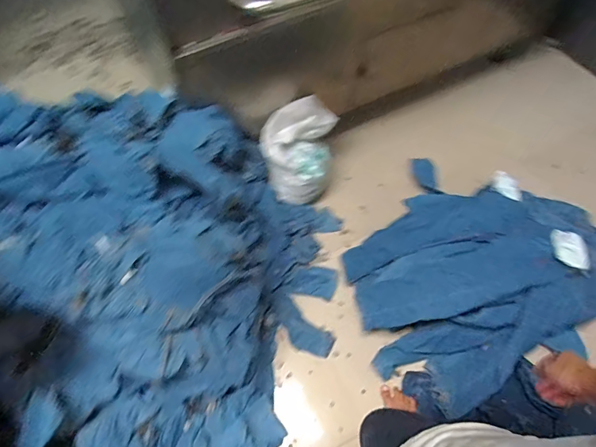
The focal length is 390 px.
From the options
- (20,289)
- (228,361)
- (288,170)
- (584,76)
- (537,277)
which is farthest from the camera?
(584,76)

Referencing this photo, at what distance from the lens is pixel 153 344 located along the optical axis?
104.6 cm

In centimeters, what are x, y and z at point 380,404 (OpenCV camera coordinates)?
(27.0, 59.9, 132.8)

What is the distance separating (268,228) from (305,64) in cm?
81.4

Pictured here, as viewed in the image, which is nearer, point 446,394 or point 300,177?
point 446,394

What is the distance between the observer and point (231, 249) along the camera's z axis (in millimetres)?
1190

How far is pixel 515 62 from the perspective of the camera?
1683 mm

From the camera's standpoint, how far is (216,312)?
113.4cm

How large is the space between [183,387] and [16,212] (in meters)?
0.680

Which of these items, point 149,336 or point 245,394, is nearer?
point 149,336

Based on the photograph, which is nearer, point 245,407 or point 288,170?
point 245,407

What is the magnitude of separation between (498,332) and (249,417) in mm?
871

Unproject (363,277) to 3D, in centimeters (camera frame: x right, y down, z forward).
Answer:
(23.8, 19.9, 146.8)

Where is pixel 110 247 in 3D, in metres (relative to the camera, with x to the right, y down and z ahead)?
(-0.481, 0.062, 0.979)

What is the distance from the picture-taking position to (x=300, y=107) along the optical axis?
62.16 inches

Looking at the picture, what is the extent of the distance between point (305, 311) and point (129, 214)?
29.09 inches

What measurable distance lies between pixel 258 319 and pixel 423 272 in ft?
1.880

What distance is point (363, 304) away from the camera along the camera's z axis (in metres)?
1.456

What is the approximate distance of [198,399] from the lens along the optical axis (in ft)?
3.984

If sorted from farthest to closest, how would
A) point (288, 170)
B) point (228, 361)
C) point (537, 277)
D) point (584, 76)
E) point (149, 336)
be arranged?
point (584, 76) > point (288, 170) > point (537, 277) > point (228, 361) > point (149, 336)

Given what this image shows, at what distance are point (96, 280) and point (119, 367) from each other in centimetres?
27.3

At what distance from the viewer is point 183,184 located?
3.797 ft

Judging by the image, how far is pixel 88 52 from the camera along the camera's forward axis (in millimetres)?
2162
